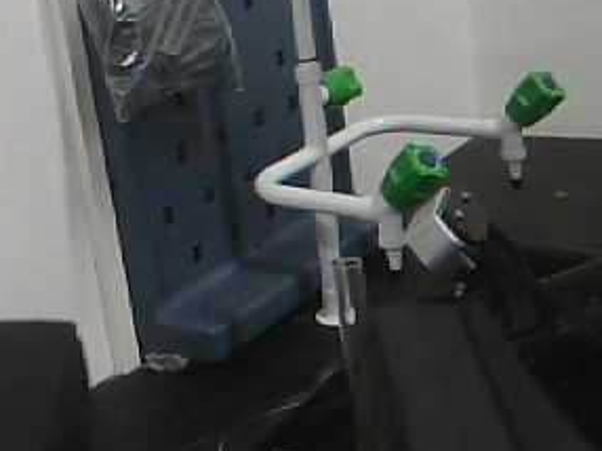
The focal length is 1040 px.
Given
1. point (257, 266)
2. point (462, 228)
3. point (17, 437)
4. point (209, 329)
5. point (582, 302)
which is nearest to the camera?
point (17, 437)

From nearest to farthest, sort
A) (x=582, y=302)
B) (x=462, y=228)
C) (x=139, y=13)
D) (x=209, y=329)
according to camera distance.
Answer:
(x=582, y=302)
(x=462, y=228)
(x=139, y=13)
(x=209, y=329)

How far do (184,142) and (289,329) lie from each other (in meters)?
0.227

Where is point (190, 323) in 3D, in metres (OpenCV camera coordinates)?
(-0.110, 0.098, 1.050)

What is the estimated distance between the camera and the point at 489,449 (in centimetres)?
9.4

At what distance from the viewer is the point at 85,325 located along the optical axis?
1.042m

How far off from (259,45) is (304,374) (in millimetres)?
380

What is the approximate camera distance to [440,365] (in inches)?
4.18

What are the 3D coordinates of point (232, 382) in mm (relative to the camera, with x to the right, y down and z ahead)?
(-67, 152, 1027)

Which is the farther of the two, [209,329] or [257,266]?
[257,266]

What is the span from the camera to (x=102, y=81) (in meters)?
0.970

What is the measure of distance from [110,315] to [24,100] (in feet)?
0.802

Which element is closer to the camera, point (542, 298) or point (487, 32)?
point (542, 298)

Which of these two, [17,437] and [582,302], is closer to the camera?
[17,437]

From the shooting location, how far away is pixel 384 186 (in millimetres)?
871

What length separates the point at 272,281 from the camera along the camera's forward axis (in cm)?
112.8

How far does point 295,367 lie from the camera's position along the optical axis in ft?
3.413

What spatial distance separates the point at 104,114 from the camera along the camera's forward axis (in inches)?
39.03

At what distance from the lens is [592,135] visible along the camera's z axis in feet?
5.131

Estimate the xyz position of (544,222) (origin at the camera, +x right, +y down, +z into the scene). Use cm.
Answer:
(29.7, -0.5, 130.8)

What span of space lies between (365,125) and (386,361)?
39.98 inches

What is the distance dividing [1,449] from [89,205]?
94.0cm
